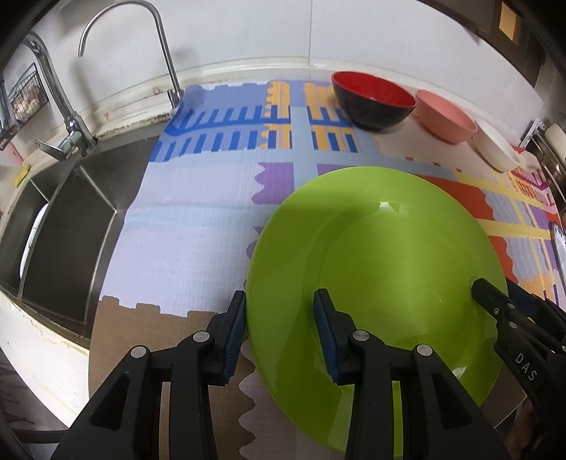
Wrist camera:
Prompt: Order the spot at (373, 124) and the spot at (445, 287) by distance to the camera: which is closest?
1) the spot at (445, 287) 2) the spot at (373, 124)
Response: 1

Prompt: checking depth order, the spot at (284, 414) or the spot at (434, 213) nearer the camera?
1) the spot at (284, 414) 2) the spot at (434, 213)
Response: 1

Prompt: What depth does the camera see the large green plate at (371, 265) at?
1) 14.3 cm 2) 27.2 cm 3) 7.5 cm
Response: 1

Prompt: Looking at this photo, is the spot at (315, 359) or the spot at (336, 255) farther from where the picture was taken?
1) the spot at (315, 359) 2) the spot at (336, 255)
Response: 2

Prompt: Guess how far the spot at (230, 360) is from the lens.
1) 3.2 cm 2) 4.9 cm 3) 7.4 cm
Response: 3

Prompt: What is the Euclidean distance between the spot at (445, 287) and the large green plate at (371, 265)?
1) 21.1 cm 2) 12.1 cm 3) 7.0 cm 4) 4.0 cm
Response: 3

